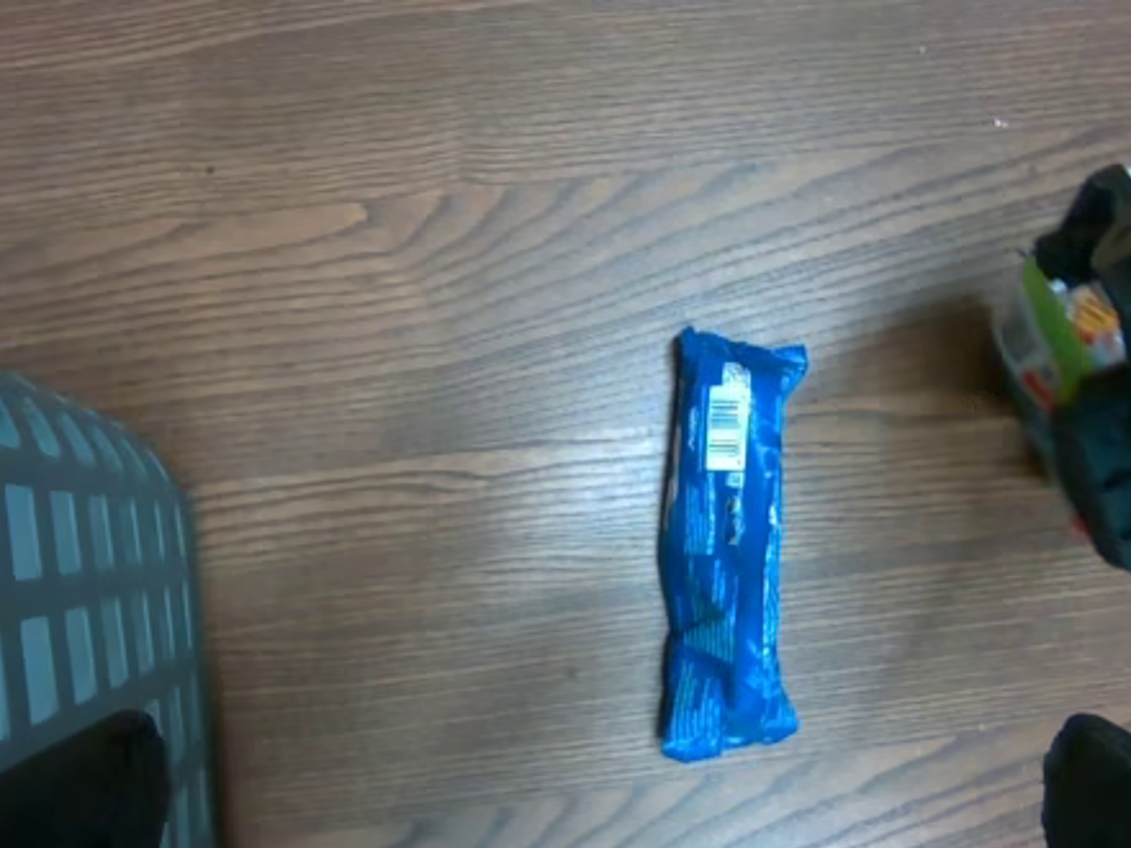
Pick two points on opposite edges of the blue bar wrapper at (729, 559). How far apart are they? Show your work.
Actual size ≈ 18.1 cm
Endpoints: (724, 747), (736, 342)
Size in the image = √((736 - 724)² + (747 - 342)²) = 405 px
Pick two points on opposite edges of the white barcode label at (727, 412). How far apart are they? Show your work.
Actual size ≈ 4.6 cm
Endpoints: (725, 468), (730, 366)
Size in the image = √((730 - 725)² + (468 - 366)²) = 102 px
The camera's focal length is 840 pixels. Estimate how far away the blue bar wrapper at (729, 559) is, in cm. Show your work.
Distance = focal length · actual size / size in the image = 840 · 18.1 / 405 = 37.5 cm
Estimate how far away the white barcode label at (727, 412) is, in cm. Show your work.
Distance = focal length · actual size / size in the image = 840 · 4.6 / 102 = 37.9 cm
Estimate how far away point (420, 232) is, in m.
0.39
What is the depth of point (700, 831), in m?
0.39
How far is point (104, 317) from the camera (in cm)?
38.3
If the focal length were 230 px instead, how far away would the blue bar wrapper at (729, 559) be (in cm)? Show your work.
Distance = focal length · actual size / size in the image = 230 · 18.1 / 405 = 10.3 cm
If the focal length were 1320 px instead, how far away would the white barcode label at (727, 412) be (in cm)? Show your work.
Distance = focal length · actual size / size in the image = 1320 · 4.6 / 102 = 59.5 cm
